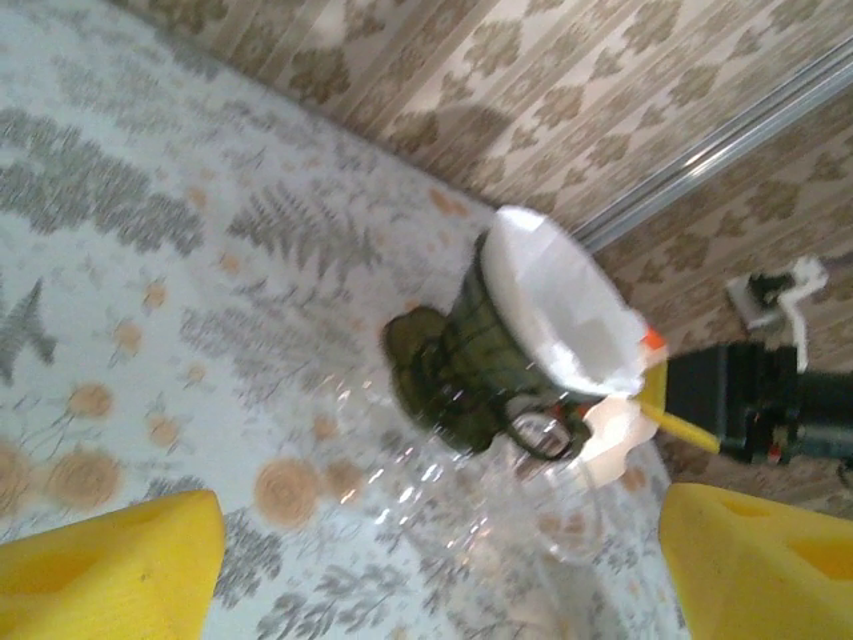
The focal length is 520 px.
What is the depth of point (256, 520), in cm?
28.8
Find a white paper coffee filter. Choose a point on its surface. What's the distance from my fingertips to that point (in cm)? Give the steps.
Where the fingertips would meet: pixel (441, 510), depth ≈ 9.4 cm
White paper coffee filter: pixel (561, 307), depth ≈ 28.4 cm
Ahead = object depth - fingertip depth = 28.4 - 9.4 = 19.0 cm
Right of the fingertips ≈ 7.0 cm
Down from the fingertips ≈ -4.2 cm
Straight-line distance = √(ahead² + right² + down²) = √(19.0² + 7.0² + (-4.2)²) = 20.7 cm
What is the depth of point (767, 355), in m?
0.315
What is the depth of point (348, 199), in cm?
51.2
